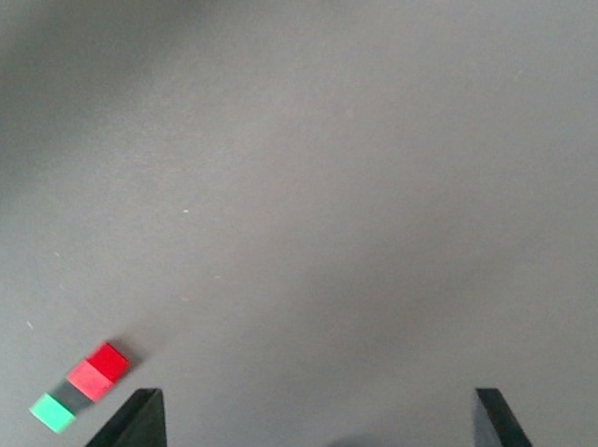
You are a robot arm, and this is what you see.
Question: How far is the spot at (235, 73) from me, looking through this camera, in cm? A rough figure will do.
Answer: 43 centimeters

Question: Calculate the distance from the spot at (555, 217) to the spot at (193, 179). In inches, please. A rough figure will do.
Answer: 12 inches

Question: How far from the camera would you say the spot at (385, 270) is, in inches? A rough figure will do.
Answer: 18 inches

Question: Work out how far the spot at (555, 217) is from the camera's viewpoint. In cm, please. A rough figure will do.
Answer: 42 centimeters

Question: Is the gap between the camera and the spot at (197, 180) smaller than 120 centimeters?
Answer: Yes

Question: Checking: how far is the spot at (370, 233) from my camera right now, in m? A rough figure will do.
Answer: 0.46 meters

